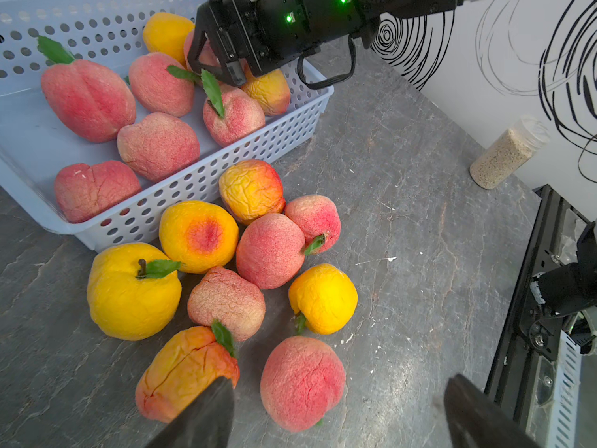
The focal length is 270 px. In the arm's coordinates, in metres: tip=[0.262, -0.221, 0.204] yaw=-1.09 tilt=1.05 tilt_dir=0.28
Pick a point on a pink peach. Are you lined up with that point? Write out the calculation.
Pink peach: pixel (163, 93)
Where the gripper would land if lowered straight down: (279, 398)
Error right in the picture ≈ -0.170 m
Error up in the picture ≈ 0.294 m
Picture right, in the arm's axes = (cos(yaw), sin(yaw)) = (cos(-1.09), sin(-1.09)) = (0.462, -0.887)
Picture up, in the arm's axes = (-sin(yaw), cos(yaw)) = (0.887, 0.462)
Move = error right × picture right + error up × picture up = -0.170 × (0.462, -0.887) + 0.294 × (0.887, 0.462) = (0.182, 0.287) m
Goal = tip + move = (0.262, -0.221) + (0.182, 0.287) = (0.444, 0.066) m
Distance to move = √(0.182² + 0.287²) = 0.340 m
Lined up (within 0.02 m)? 0.340 ≥ 0.02, so no
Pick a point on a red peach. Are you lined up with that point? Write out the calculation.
Red peach: pixel (89, 188)
Where the gripper would land if lowered straight down: (279, 398)
Error right in the picture ≈ -0.183 m
Error up in the picture ≈ 0.149 m
Picture right, in the arm's axes = (cos(yaw), sin(yaw)) = (cos(-1.09), sin(-1.09)) = (0.462, -0.887)
Picture up, in the arm's axes = (-sin(yaw), cos(yaw)) = (0.887, 0.462)
Move = error right × picture right + error up × picture up = -0.183 × (0.462, -0.887) + 0.149 × (0.887, 0.462) = (0.048, 0.231) m
Goal = tip + move = (0.262, -0.221) + (0.048, 0.231) = (0.310, 0.010) m
Distance to move = √(0.048² + 0.231²) = 0.236 m
Lined up (within 0.02 m)? 0.236 ≥ 0.02, so no
